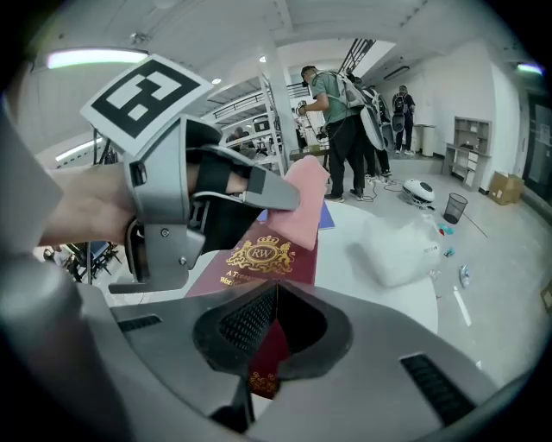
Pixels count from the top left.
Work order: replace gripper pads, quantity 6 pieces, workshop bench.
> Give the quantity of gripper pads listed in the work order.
The work order lists 6 pieces.
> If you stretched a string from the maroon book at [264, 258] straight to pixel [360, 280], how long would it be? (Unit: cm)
14 centimeters.
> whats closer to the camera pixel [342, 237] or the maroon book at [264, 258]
The maroon book at [264, 258].
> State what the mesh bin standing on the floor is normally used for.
It is normally used for holding trash.
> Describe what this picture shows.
A wide-angle view from a gripper shows a white table with a maroon item bearing a gold crest and a soft pink object held by a second gripper, while people stand in the bright room behind.
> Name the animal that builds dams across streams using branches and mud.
The beaver builds dams from branches and mud.
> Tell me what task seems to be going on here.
Grippers seem to be handling a pink object and a maroon item with a gold crest on a white table.
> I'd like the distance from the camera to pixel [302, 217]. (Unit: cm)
15 centimeters.
